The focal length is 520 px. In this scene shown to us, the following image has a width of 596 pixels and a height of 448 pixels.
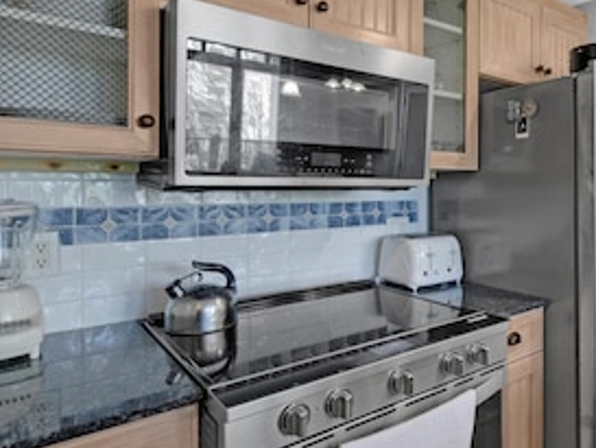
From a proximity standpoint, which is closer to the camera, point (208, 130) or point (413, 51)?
point (208, 130)

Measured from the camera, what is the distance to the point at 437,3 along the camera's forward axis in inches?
81.7

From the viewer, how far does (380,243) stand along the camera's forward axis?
227 cm

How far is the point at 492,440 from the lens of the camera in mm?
1478

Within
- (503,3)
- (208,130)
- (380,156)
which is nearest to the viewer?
(208,130)

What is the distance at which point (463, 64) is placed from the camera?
209 cm

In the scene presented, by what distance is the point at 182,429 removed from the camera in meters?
1.15

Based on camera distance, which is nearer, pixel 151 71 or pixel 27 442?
pixel 27 442

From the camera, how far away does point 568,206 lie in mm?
1673

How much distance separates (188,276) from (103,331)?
0.28 metres

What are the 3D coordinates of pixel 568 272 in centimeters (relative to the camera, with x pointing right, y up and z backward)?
(97, -17, -167)

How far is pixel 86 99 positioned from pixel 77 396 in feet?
2.41

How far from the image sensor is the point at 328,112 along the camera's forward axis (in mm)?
1701

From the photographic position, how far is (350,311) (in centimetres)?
175

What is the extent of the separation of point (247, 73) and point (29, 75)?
0.49 meters

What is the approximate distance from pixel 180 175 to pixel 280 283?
2.29 feet

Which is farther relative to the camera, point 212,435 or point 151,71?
point 151,71

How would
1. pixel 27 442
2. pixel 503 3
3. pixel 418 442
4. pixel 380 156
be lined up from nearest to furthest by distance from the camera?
pixel 27 442 → pixel 418 442 → pixel 380 156 → pixel 503 3

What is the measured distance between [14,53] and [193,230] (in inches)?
27.2

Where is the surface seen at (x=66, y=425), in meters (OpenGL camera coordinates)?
(-0.39, -0.36, -1.05)

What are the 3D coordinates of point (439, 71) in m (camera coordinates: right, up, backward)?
(0.59, 0.62, -2.08)

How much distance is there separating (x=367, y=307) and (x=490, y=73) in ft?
3.78

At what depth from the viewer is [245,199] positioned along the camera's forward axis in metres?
2.01
